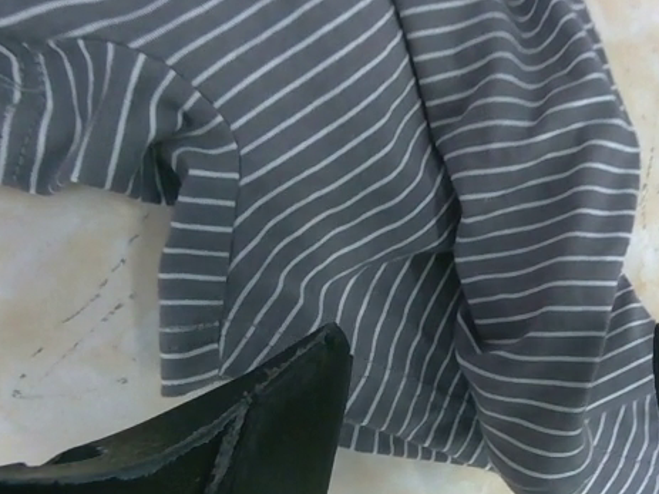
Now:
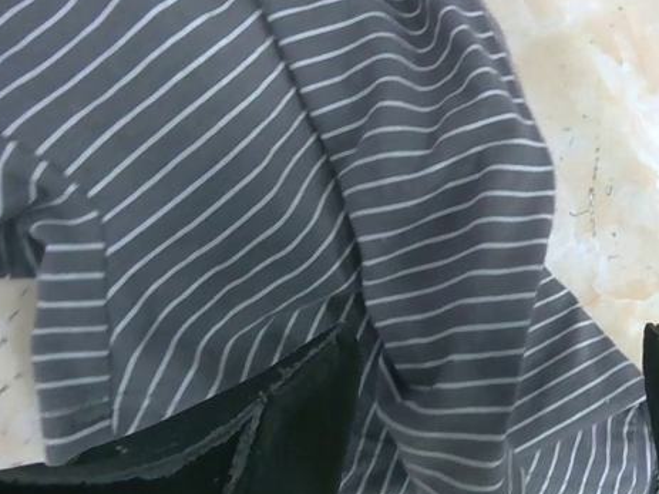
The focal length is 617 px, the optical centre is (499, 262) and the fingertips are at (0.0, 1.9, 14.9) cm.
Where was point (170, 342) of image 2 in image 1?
[279, 276]
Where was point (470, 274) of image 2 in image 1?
[566, 235]
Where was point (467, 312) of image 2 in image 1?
[563, 269]
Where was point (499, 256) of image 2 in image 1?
[594, 222]
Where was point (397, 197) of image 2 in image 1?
[503, 161]
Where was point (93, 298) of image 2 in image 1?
[222, 224]
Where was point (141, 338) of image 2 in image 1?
[257, 268]
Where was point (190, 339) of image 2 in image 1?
[296, 276]
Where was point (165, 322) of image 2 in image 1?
[279, 256]
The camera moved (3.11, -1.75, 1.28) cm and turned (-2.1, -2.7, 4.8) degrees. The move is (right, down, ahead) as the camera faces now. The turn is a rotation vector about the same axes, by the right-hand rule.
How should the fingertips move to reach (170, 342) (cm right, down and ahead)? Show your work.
In image 1: (279, 276)
Lens distortion: small
With the camera's turn undone = (279, 276) rotated by (2.1, 2.7, -4.8) degrees = (312, 270)
Parallax in x = 312 - 170 = 142 px
Pixels from centre = 312 - 499 = -187 px
Depth = (focal length × move right - pixels from centre × move ahead) / parallax = (617 × 3.11 - (-187) × 1.28) / 142 = (1918.87 - (-239.36)) / 142 = 2158.23 / 142 = 15.2 cm
Right of the camera = (x - centre x) × depth / focal length = (170 - 499) × 15.2 / 617 = -8.1 cm
Down from the camera = (y - centre y) × depth / focal length = (342 - 262) × 15.2 / 617 = 2.0 cm
Offset = (right, down, depth) - fingertips = (-8.1, 2.0, 15.2) - (0.0, 1.9, 14.9) = (-8.1, 0.1, 0.3) cm
Between the fingers? no
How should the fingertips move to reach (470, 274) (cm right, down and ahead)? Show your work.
In image 1: (566, 235)
Lens distortion: small
With the camera's turn undone = (566, 235) rotated by (2.1, 2.7, -4.8) degrees = (592, 205)
Parallax in x = 592 - 470 = 122 px
Pixels from centre = 592 - 499 = 93 px
Depth = (focal length × move right - pixels from centre × move ahead) / parallax = (617 × 3.11 - 93 × 1.28) / 122 = (1918.87 - 119.04) / 122 = 1799.83 / 122 = 14.8 cm
Right of the camera = (x - centre x) × depth / focal length = (470 - 499) × 14.8 / 617 = -0.7 cm
Down from the camera = (y - centre y) × depth / focal length = (274 - 262) × 14.8 / 617 = 0.3 cm
Offset = (right, down, depth) - fingertips = (-0.7, 0.3, 14.8) - (0.0, 1.9, 14.9) = (-0.7, -1.6, -0.1) cm
Between the fingers? maybe
